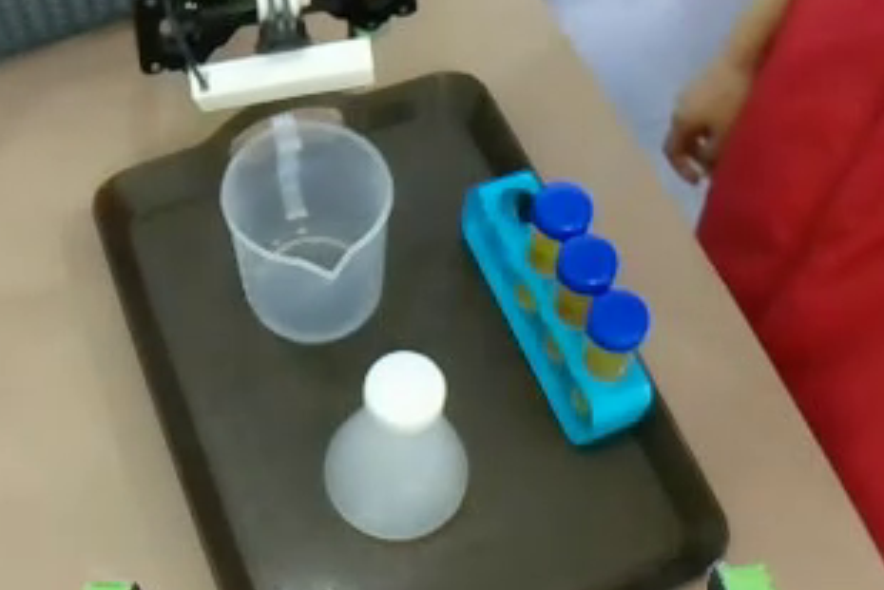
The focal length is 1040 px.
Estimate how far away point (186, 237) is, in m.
0.68
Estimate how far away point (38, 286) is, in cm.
66.6
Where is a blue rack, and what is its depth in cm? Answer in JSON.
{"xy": [591, 406], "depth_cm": 58.0}
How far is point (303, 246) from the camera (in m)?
0.67
